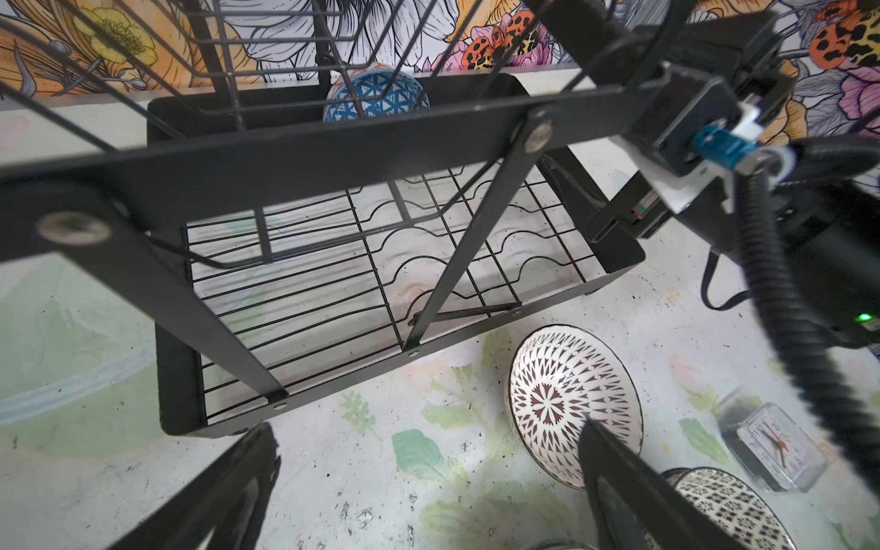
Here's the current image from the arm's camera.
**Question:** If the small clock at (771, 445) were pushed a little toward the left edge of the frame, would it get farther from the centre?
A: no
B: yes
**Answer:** A: no

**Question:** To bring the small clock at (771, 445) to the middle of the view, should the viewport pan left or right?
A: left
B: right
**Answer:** B: right

